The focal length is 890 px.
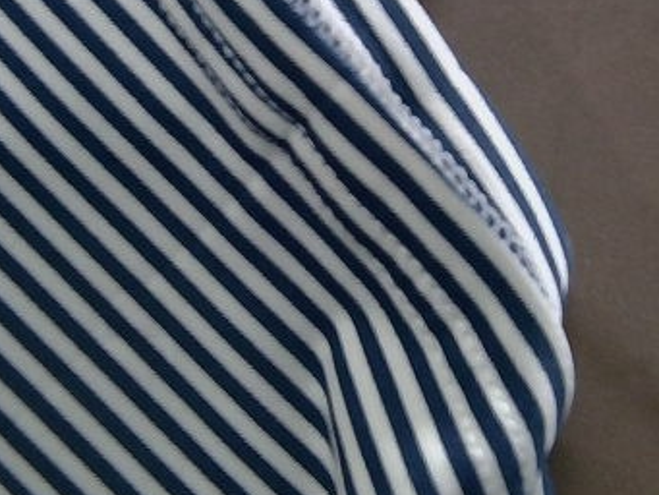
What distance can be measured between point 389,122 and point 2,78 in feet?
0.211

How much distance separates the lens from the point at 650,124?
0.158 meters

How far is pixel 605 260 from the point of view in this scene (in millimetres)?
157

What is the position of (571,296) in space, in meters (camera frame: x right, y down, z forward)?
(0.042, 0.008, 0.157)

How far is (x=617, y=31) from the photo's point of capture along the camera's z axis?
159mm

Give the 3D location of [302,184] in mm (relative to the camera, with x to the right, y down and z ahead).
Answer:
(-5, -10, 148)

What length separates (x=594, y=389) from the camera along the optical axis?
0.156 m

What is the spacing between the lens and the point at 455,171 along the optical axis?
0.469 ft

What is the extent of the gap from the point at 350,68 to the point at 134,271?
0.160ft

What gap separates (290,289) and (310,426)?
0.023 metres

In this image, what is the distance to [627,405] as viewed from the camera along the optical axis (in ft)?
0.512

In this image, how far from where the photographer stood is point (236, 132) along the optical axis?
5.84 inches

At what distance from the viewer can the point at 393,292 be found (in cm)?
14.7

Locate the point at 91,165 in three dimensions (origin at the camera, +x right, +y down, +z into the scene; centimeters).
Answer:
(-3.9, -1.4, 14.6)

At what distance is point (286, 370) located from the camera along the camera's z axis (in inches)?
5.89

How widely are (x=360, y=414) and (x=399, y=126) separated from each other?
47mm

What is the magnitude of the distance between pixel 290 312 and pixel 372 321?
1.4 cm

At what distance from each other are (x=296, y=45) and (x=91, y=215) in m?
0.044
